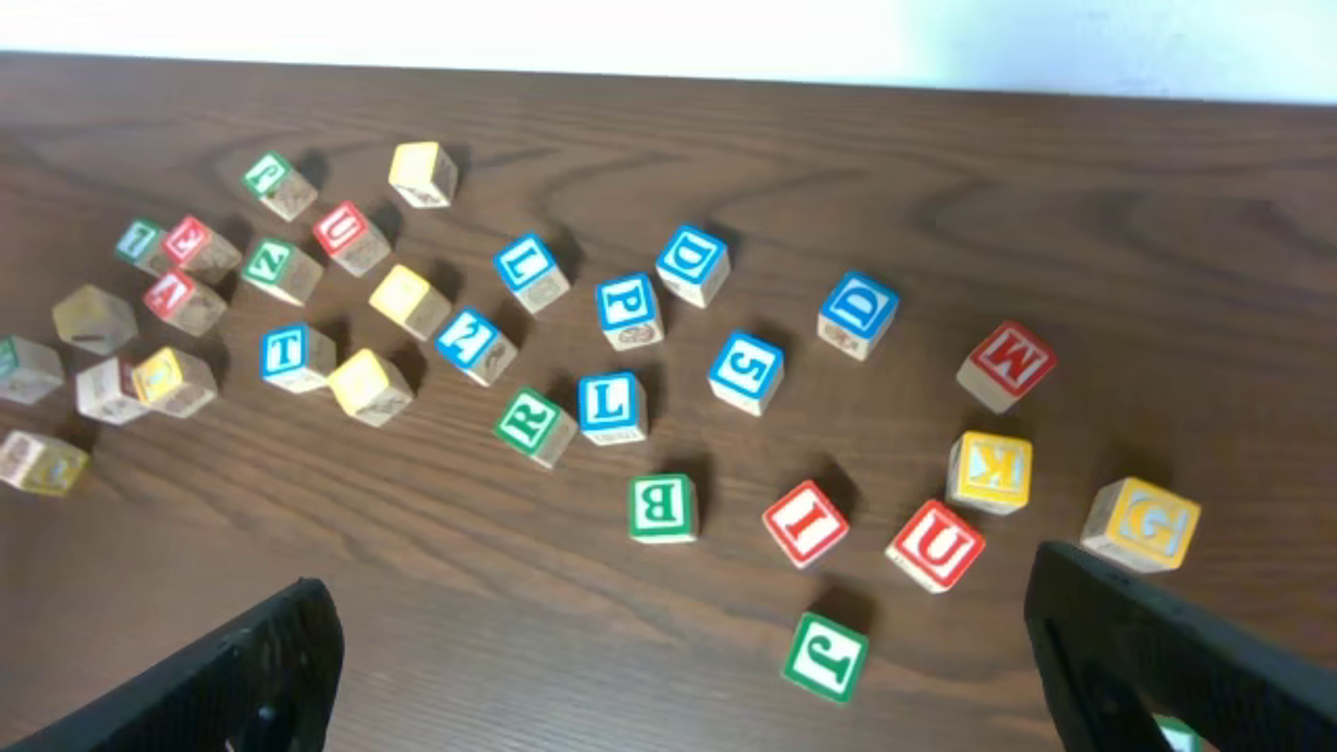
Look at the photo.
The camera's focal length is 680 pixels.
<question>Which way would a fan aimed from the plain wooden block at <95, 316> at the cube at <934, 550> push the air, right or left as seen by the camera?</question>
<answer>Right</answer>
<question>In pixel coordinates where y counts downward from the top row, which of the cube at <934, 550> or the green block at <824, 667> has the smaller y value?</question>
<answer>The cube</answer>
<question>Would a depth camera at this viewpoint give the plain wooden block at <95, 316> a lesser depth reading than the green block at <824, 667>?</question>
<answer>No</answer>
<question>If you guide a person facing the camera toward the cube at <934, 550> by clock directions, with 12 straight ahead, is it closer to 9 o'clock or 3 o'clock?</question>
<answer>9 o'clock</answer>
<question>Suppose the green block at <824, 667> got nudged directly toward the plain wooden block at <95, 316>. Would it move to the left or right in the image?</question>
<answer>Left</answer>
<question>Suppose the gripper picks items starting from the bottom of the frame and working up. Which of the plain wooden block at <95, 316> or the green block at <824, 667> does it pick first?</question>
<answer>The green block</answer>
